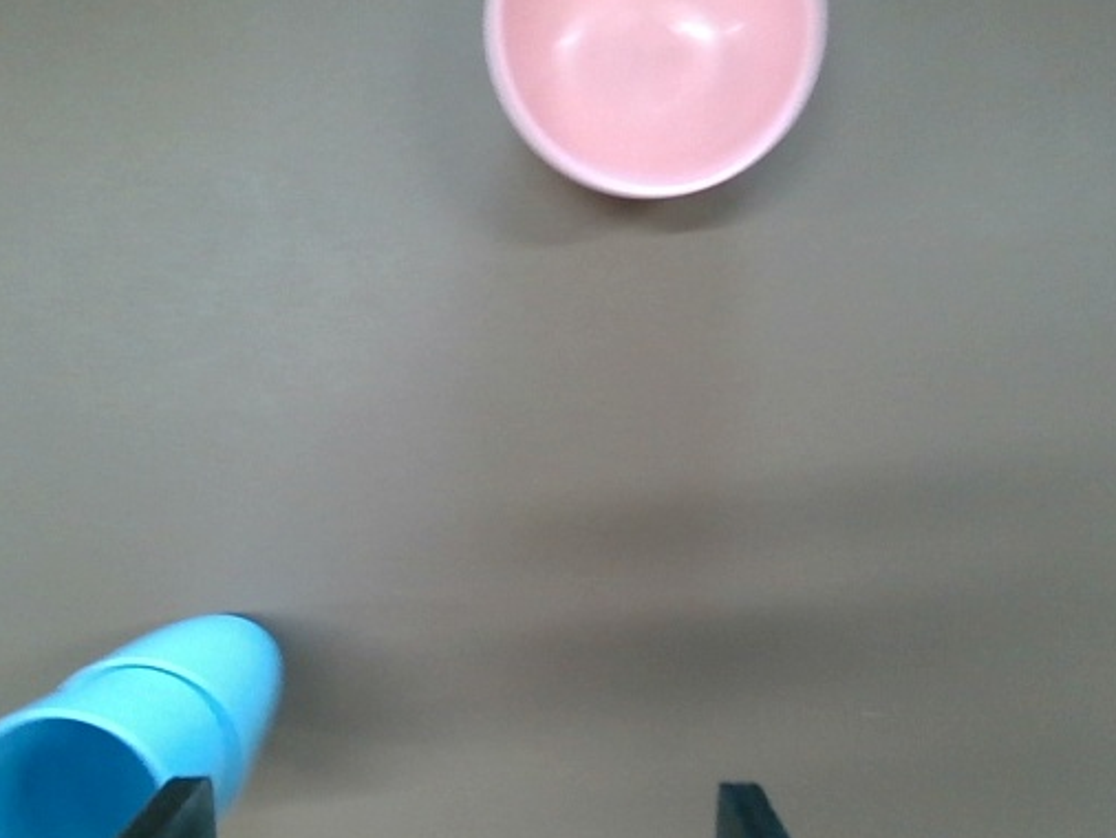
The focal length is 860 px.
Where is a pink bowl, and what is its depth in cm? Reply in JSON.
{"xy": [649, 76], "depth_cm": 38.8}
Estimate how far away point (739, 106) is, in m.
0.375
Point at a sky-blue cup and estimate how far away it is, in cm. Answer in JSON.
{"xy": [62, 788], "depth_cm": 30.5}
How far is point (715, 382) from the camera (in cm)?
42.0
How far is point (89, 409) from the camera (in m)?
0.415
